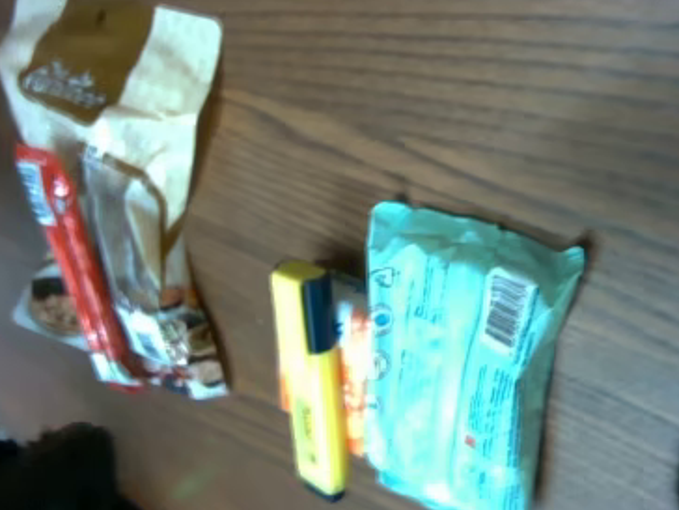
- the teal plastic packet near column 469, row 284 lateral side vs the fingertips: right
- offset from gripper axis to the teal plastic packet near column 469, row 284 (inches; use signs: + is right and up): 0.9, -1.3
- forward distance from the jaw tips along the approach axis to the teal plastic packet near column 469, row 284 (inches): 4.5
